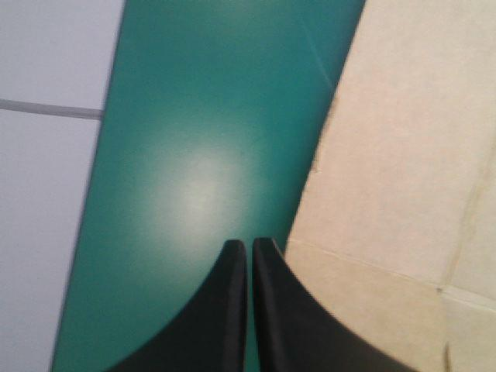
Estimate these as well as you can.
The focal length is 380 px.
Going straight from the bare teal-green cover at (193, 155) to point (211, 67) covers 6.4 centimeters.
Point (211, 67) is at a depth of 27.3 centimeters.
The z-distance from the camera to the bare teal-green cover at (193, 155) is 27.4 centimeters.
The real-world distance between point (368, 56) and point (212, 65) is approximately 10.5 centimeters.
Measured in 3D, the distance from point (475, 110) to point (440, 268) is 9.6 centimeters.
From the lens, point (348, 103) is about 24.7 centimeters away.
